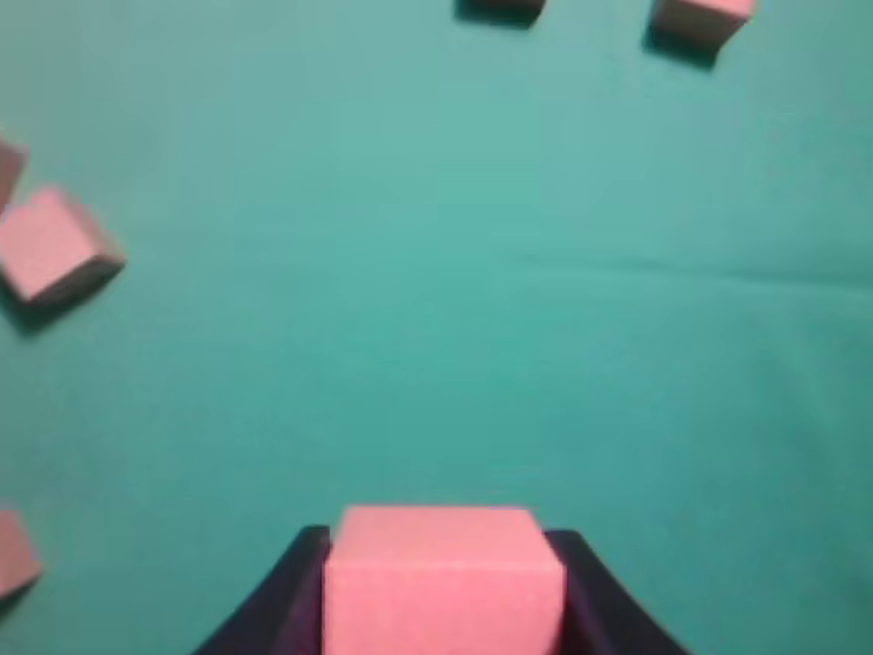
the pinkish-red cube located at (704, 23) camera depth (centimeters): 30.5
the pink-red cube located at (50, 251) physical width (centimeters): 3.7
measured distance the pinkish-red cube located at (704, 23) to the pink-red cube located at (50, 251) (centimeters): 25.8
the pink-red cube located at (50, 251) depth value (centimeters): 27.6
